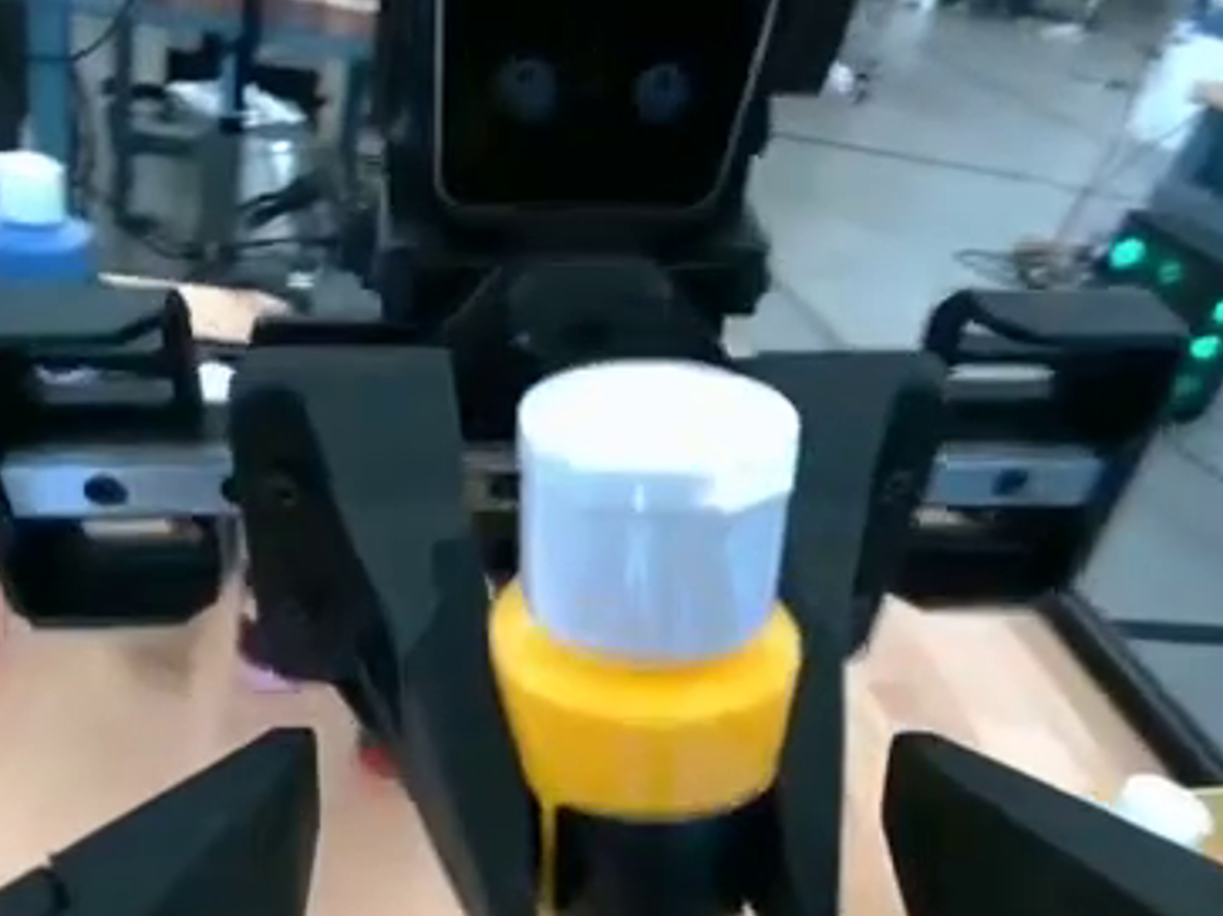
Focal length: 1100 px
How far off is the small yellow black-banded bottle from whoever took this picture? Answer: about 4.0 inches
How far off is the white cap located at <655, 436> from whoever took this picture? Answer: about 3.9 inches
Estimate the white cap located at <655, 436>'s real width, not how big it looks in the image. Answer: about 1.0 inches
